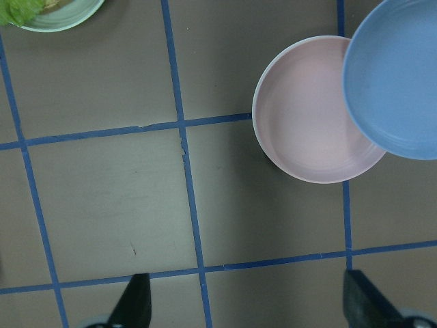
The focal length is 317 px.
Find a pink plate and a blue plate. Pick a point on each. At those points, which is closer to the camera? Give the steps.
Pink plate: pixel (307, 116), depth ~ 46.9 cm
Blue plate: pixel (403, 76), depth ~ 41.6 cm
Compare the depths: 41.6 < 46.9
Answer: blue plate
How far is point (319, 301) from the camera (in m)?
0.532
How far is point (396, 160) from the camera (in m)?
0.487
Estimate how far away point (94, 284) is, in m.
0.524
